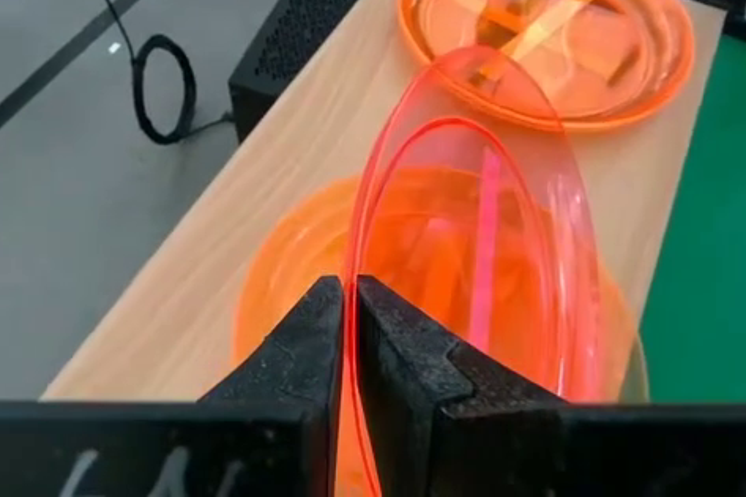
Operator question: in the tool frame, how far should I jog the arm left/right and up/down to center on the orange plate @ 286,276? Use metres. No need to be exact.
Left 0.02 metres, then down 0.04 metres

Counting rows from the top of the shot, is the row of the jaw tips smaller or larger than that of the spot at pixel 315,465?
Smaller

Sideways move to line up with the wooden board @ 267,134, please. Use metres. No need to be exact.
Left 0.03 metres

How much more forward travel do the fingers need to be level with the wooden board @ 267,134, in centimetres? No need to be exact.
16 centimetres

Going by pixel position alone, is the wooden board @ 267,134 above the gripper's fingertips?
Yes

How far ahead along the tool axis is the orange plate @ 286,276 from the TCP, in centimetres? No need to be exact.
10 centimetres

